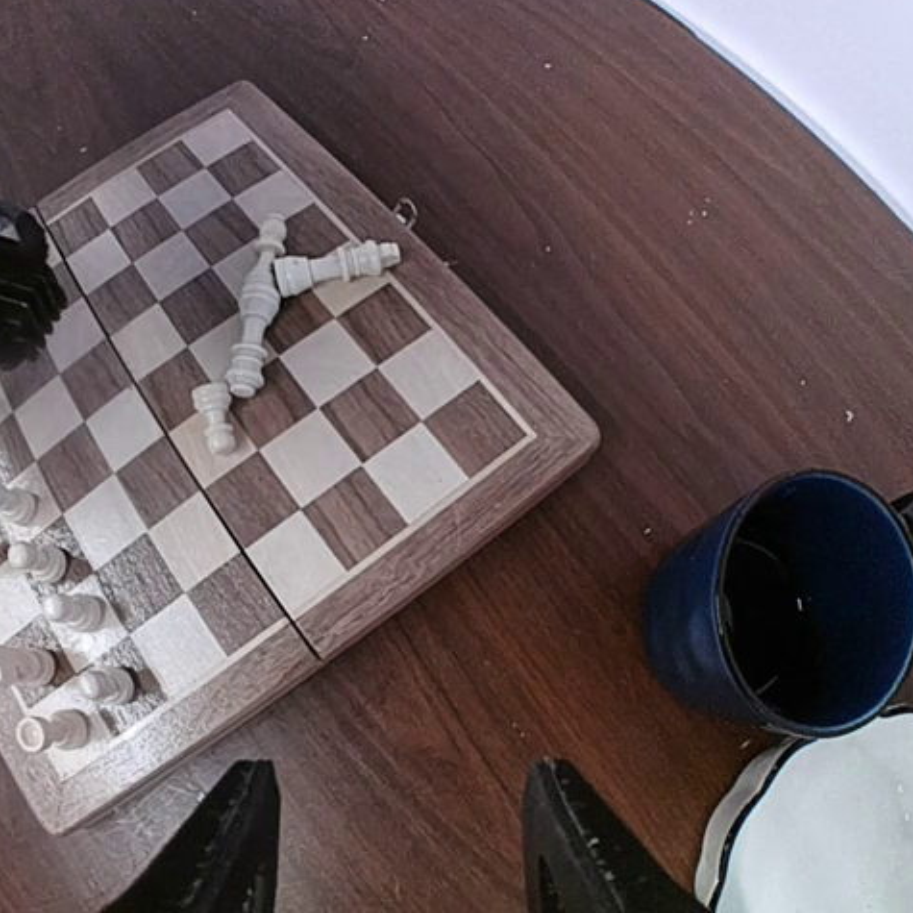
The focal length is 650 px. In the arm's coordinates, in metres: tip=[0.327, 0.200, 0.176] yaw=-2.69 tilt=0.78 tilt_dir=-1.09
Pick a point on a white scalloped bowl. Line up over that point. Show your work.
White scalloped bowl: at (856, 821)
Going straight down, the gripper lands at: (413, 730)
Offset right in the picture ≈ 0.188 m
Offset up in the picture ≈ -0.061 m
Picture right, in the arm's axes = (cos(yaw), sin(yaw)) = (cos(-2.69), sin(-2.69)) = (-0.900, -0.436)
Picture up, in the arm's axes = (-sin(yaw), cos(yaw)) = (0.436, -0.900)
Move = offset right · picture right + offset up · picture up = 0.188 · (-0.900, -0.436) + (-0.061) · (0.436, -0.900) = (-0.196, -0.027) m
Goal = tip + move = (0.327, 0.200) + (-0.196, -0.027) = (0.131, 0.173) m
Length of the move = √((-0.196)² + (-0.027)²) = 0.198 m
Lined up before moving (within 0.02 m)? 0.198 ≥ 0.02, so no
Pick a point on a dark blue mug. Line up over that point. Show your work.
Dark blue mug: at (785, 616)
Going straight down, the gripper lands at: (413, 730)
Offset right in the picture ≈ 0.164 m
Offset up in the picture ≈ 0.035 m
Picture right, in the arm's axes = (cos(yaw), sin(yaw)) = (cos(-2.69), sin(-2.69)) = (-0.900, -0.436)
Picture up, in the arm's axes = (-sin(yaw), cos(yaw)) = (0.436, -0.900)
Move = offset right · picture right + offset up · picture up = 0.164 · (-0.900, -0.436) + 0.035 · (0.436, -0.900) = (-0.132, -0.103) m
Goal = tip + move = (0.327, 0.200) + (-0.132, -0.103) = (0.195, 0.097) m
Length of the move = √((-0.132)² + (-0.103)²) = 0.167 m
Lined up before moving (within 0.02 m)? 0.167 ≥ 0.02, so no
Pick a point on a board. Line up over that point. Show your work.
Board: at (404, 431)
Going straight down, the gripper lands at: (413, 730)
Offset right in the picture ≈ -0.001 m
Offset up in the picture ≈ 0.117 m
Picture right, in the arm's axes = (cos(yaw), sin(yaw)) = (cos(-2.69), sin(-2.69)) = (-0.900, -0.436)
Picture up, in the arm's axes = (-sin(yaw), cos(yaw)) = (0.436, -0.900)
Move = offset right · picture right + offset up · picture up = -0.001 · (-0.900, -0.436) + 0.117 · (0.436, -0.900) = (0.052, -0.105) m
Goal = tip + move = (0.327, 0.200) + (0.052, -0.105) = (0.379, 0.095) m
Length of the move = √(0.052² + (-0.105)²) = 0.117 m
Lined up before moving (within 0.02 m)? 0.117 ≥ 0.02, so no
